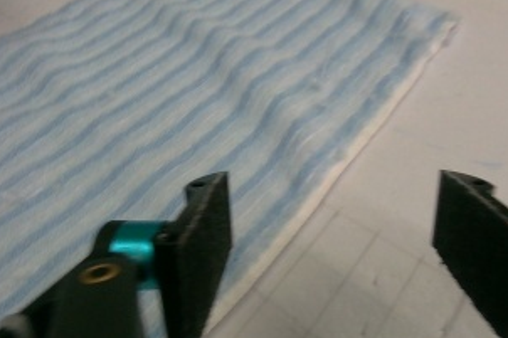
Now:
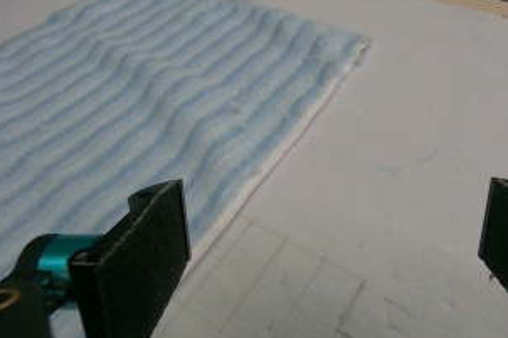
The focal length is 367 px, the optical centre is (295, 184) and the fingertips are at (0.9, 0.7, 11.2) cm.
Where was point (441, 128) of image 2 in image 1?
out of view
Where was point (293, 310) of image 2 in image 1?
[389, 315]
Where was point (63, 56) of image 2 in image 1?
[128, 20]
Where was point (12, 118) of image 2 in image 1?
[79, 82]
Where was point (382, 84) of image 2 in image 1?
[476, 68]
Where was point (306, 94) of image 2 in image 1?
[392, 74]
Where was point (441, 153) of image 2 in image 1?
out of view
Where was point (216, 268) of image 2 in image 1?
[300, 261]
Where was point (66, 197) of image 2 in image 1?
[137, 170]
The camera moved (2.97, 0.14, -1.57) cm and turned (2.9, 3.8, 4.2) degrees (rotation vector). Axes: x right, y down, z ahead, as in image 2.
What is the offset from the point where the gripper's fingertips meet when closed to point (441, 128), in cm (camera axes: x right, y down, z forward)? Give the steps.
Same point in image 1: out of view, so can't triangulate
Depth: about 21.2 cm
Right of the camera = (x - centre x) * depth / focal length = (441 - 295) * 21.2 / 367 = 8.4 cm
Down from the camera = (y - centre y) * depth / focal length = (128 - 184) * 21.2 / 367 = -3.2 cm
Offset = (right, down, depth) - fingertips = (8.4, -3.2, 21.2) - (0.9, 0.7, 11.2) = (7.5, -3.9, 10.0) cm
Would the fingertips close on that exact spot? no
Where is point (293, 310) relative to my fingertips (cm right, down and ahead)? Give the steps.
Same point in image 1: (389, 315)
Lens distortion: small
Without the rotation = (389, 315) rotated by (-2.9, -3.8, -4.2) degrees = (375, 328)
Parallax in x = 375 - 293 = 82 px
Pixels from centre = 375 - 295 = 80 px
Depth = (focal length * move right - pixels from centre * move ahead) / parallax = (367 * 2.97 - 80 * (-1.57)) / 82 = (1089.99 - (-125.6)) / 82 = 1215.59 / 82 = 14.8 cm
Right of the camera = (x - centre x) * depth / focal length = (293 - 295) * 14.8 / 367 = -0.1 cm
Down from the camera = (y - centre y) * depth / focal length = (310 - 184) * 14.8 / 367 = 5.1 cm
Offset = (right, down, depth) - fingertips = (-0.1, 5.1, 14.8) - (0.9, 0.7, 11.2) = (-1.0, 4.4, 3.6) cm
Would the fingertips close on that exact spot? no
